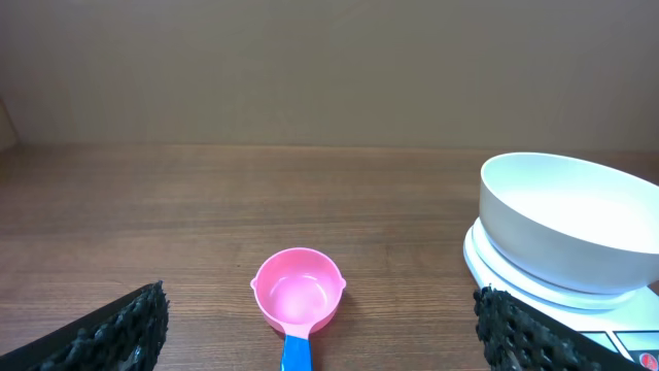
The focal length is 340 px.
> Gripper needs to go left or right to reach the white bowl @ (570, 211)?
Should be right.
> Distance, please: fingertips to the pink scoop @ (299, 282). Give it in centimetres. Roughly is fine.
Around 23cm to the pink scoop @ (299, 282).
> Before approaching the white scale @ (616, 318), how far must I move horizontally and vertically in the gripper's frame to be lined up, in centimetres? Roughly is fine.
The gripper should go 24cm right and 15cm down.
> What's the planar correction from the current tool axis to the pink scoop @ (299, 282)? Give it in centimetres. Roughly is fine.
You'd move 3cm left and 15cm down.
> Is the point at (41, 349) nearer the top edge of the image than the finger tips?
No.
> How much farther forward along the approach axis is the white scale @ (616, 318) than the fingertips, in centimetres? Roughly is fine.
13cm more.
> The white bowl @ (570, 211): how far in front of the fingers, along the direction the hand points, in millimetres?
248mm ahead.
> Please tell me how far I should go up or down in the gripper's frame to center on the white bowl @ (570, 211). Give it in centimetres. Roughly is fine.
The gripper should go 12cm down.
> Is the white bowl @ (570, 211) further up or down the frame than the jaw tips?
In the frame, the white bowl @ (570, 211) appears further up.
